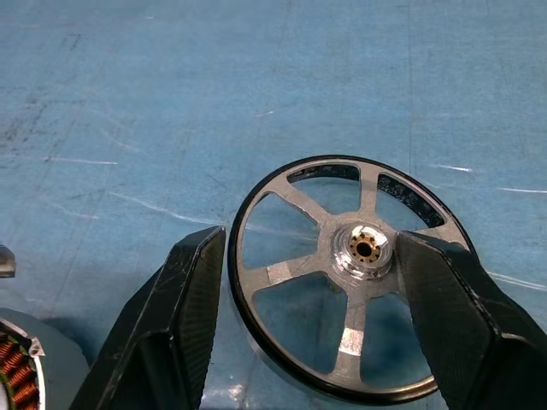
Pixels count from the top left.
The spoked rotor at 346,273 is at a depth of 0.11 meters.
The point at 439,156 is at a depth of 0.15 meters.
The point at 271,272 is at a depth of 0.11 meters.
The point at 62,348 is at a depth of 0.12 meters.
